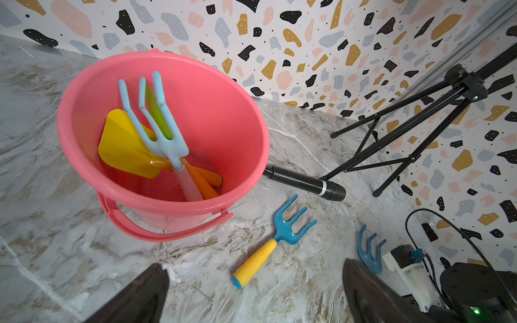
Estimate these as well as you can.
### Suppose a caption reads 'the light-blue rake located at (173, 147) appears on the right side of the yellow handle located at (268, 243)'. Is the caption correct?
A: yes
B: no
B: no

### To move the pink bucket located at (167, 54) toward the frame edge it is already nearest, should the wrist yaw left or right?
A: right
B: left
A: right

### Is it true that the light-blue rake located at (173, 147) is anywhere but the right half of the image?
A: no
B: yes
B: yes

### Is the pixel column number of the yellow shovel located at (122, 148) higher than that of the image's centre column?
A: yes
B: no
B: no

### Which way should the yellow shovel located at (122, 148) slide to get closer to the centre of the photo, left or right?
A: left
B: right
B: right

